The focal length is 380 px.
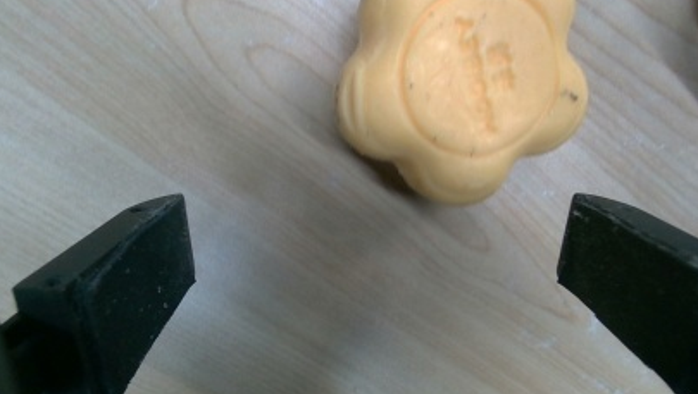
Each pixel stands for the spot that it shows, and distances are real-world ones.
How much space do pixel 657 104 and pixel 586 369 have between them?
107 millimetres

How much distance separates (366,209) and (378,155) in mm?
35

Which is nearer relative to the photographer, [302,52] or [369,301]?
[302,52]

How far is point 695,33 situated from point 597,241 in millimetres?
102

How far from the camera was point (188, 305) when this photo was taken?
0.423 ft

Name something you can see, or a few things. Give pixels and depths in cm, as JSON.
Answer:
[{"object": "soap", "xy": [462, 83], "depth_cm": 8.3}]

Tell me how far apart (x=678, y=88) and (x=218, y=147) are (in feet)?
0.510

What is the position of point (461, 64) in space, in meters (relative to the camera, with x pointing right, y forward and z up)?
(0.025, 0.082, 0.029)

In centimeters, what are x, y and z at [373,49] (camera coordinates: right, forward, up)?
(0.6, 8.6, 3.4)

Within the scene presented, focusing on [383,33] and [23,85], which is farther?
[23,85]

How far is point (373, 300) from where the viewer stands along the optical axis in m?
0.135

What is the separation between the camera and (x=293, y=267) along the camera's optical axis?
0.129 m

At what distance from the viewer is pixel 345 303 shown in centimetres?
13.4

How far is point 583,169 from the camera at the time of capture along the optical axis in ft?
0.427

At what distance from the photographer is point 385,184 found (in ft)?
0.409

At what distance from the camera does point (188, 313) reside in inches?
5.10

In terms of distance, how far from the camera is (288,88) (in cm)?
11.4

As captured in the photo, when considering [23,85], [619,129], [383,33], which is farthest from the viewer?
[619,129]
